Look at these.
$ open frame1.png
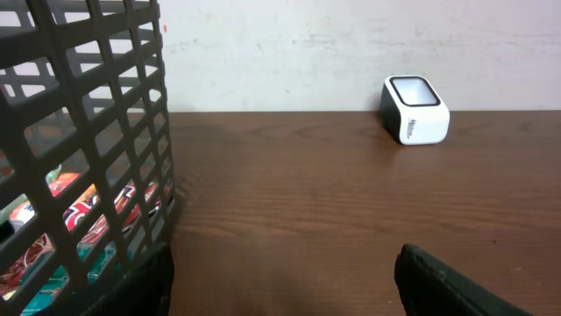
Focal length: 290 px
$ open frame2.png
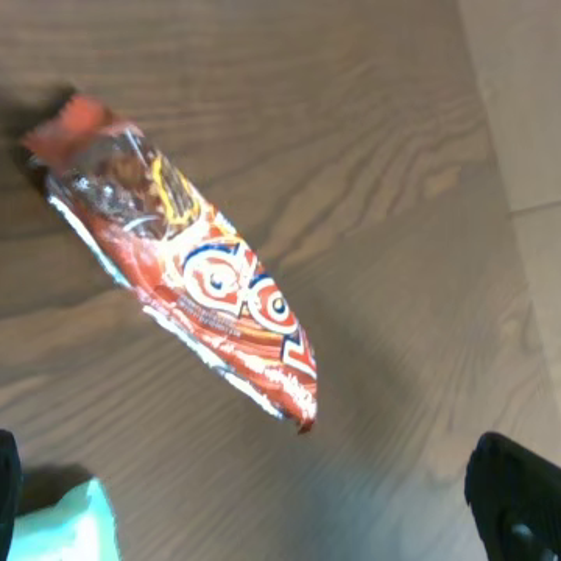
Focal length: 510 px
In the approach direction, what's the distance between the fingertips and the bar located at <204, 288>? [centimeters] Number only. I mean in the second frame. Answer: 10.7
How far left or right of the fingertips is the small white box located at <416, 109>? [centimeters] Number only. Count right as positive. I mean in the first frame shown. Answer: +21.8
